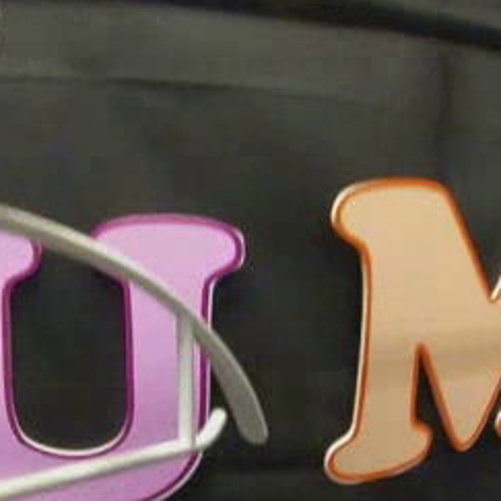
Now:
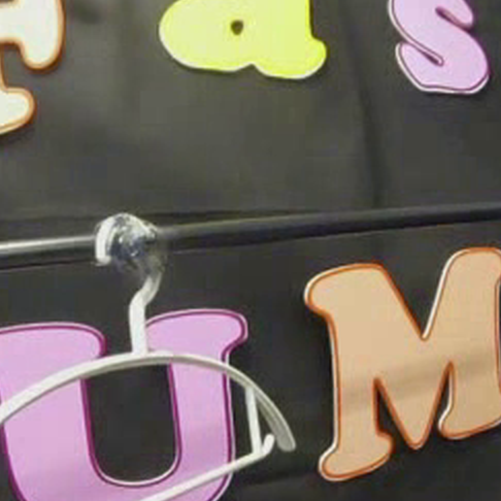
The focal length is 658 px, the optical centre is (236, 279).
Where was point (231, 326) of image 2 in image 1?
[223, 245]
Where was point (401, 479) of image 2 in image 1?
[436, 489]
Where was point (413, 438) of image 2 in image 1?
[460, 434]
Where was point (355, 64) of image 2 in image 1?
out of view
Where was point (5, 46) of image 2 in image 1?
out of view
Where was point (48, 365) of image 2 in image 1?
out of view
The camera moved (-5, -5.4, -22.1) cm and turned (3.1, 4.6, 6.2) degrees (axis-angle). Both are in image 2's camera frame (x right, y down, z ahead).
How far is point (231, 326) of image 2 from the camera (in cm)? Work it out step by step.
Match in image 1: (223, 245)
Lens distortion: too large to triangulate
Depth by eye ≈ 70.6 cm
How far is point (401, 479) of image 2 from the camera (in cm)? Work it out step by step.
Match in image 1: (436, 489)
Lens distortion: too large to triangulate
Depth by eye ≈ 78.2 cm
